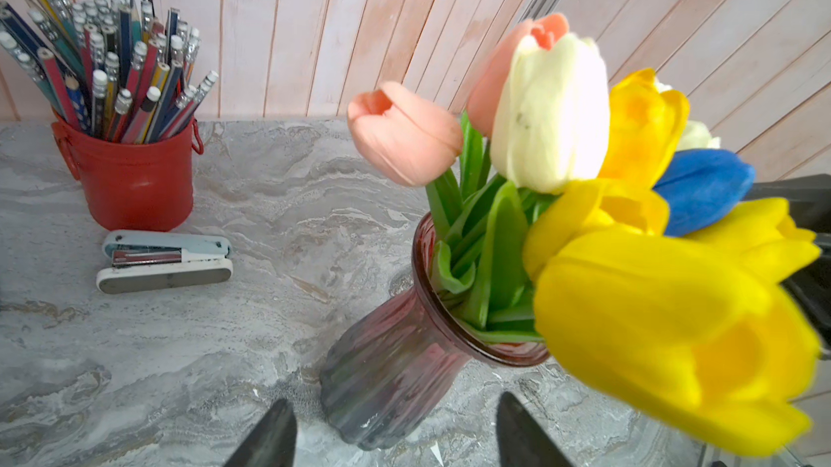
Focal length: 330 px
1. A horizontal scan of the image sees the red pencil cup seen at column 134, row 179 before the blue tulip seen at column 708, row 179. At which edge, right or left, does the scan finish?
1: left
2: right
2
2. Which side of the red pencil cup seen at column 134, row 179 is the inner side, facing the blue tulip seen at column 708, row 179, in the image, left or right?
1: right
2: left
1
3. To widen the gap between the pink tulip seen at column 406, row 133 and the yellow flower seen at column 648, row 112 by moving only the yellow flower seen at column 648, row 112, should it be shoved right or left in the image?
1: right
2: left
1
4. Would `dist(the yellow flower seen at column 648, row 112) > dist(the red pencil cup seen at column 134, row 179)` evaluate to true, with dist measured from the camera?
1: yes
2: no
2
5. In a list sorted by decreasing x-coordinate, would an object exactly at the image centre come before or after the yellow flower seen at column 648, row 112?
1: after
2: before
1
